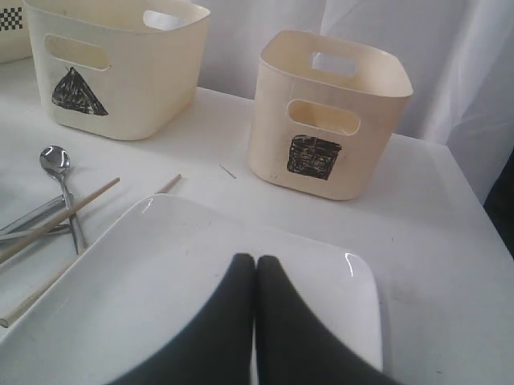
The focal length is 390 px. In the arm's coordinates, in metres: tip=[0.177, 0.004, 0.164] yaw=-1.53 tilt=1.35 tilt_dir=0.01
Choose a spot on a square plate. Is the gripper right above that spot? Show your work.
Square plate: at (160, 273)
Spot straight below the gripper: below the image
Gap right in the image ≈ -0.055 m
Gap up in the image ≈ 0.153 m
Image right, in the arm's axes = (cos(yaw), sin(yaw)) = (cos(-1.53), sin(-1.53)) = (0.041, -0.999)
Image up, in the arm's axes = (-sin(yaw), cos(yaw)) = (0.999, 0.041)
Move = gap right · image right + gap up · image up = -0.055 · (0.041, -0.999) + 0.153 · (0.999, 0.041) = (0.151, 0.061) m
Target = tip + move = (0.177, 0.004) + (0.151, 0.061) = (0.328, 0.065) m
Distance to move = √(0.151² + 0.061²) = 0.163 m
Lined up (within 0.02 m)? 0.163 ≥ 0.02, so no
